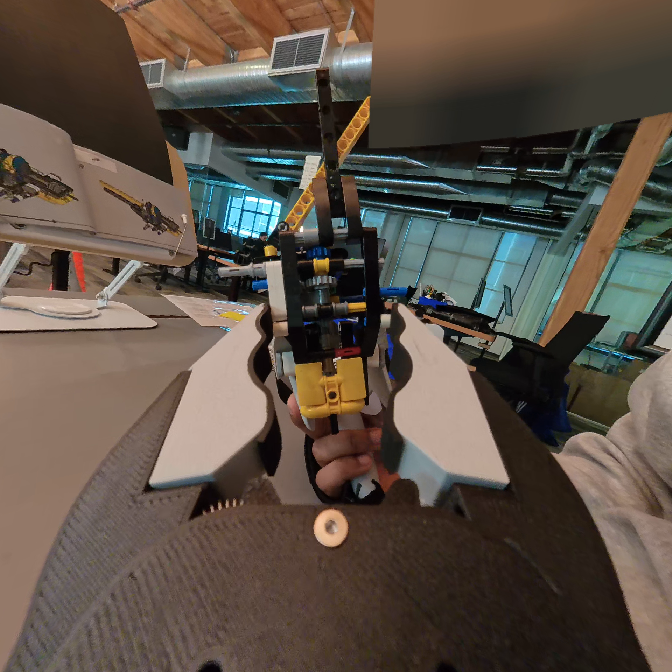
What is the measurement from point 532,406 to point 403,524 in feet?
8.587

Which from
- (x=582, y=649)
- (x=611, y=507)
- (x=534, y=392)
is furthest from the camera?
(x=534, y=392)

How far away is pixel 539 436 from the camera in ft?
7.463

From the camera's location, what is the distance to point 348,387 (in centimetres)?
16.1

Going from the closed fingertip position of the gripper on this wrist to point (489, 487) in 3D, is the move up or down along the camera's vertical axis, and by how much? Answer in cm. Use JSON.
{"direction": "down", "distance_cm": 4.7}

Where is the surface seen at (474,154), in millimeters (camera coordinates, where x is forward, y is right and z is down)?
(4119, 2022, -2656)

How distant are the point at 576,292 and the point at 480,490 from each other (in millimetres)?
2993

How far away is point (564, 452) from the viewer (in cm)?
30.4

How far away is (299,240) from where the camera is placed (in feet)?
0.501

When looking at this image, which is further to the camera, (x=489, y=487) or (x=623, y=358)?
(x=623, y=358)

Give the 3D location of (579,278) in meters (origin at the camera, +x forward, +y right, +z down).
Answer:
(2.294, 1.983, -0.468)

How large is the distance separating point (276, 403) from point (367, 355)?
0.248 meters

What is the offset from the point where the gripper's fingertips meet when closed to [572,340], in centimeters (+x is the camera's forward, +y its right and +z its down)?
(170.7, 155.7, 4.6)

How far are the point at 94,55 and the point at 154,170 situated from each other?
0.172 meters

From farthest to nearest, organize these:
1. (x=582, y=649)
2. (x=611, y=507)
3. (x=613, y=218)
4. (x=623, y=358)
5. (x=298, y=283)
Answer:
(x=623, y=358)
(x=613, y=218)
(x=611, y=507)
(x=298, y=283)
(x=582, y=649)

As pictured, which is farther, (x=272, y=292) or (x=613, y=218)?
(x=613, y=218)

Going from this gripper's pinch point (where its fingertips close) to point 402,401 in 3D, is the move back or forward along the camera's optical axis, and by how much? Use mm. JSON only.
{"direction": "back", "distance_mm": 72}

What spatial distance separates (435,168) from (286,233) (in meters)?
5.305

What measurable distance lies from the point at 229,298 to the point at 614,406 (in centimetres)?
461.9

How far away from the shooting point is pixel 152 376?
359 millimetres

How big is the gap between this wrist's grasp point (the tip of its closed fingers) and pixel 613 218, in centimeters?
306.5

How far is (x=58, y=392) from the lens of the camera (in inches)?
11.05

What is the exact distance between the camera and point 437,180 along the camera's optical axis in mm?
4956

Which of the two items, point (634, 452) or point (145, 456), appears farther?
point (634, 452)

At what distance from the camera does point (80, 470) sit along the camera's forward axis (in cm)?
20.6

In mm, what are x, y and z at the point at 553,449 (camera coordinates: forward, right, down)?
(2265, 1747, 909)

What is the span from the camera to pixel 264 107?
4.635 metres
